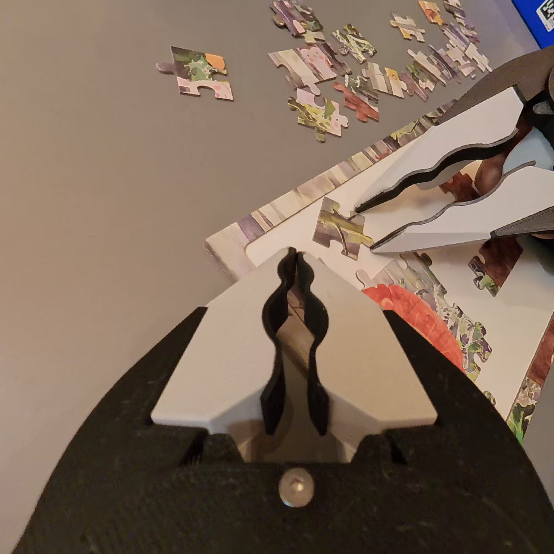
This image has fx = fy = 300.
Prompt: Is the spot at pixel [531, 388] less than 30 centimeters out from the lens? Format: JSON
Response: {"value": true}

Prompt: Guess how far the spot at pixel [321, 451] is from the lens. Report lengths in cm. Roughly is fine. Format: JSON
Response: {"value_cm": 14}

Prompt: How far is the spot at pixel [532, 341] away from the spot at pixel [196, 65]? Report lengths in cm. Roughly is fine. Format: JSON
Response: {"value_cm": 30}

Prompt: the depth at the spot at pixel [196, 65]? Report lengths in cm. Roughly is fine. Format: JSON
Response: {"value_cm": 19}

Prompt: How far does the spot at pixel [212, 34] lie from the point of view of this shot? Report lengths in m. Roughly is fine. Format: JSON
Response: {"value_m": 0.21}

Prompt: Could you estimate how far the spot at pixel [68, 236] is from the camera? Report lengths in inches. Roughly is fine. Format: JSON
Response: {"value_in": 5}

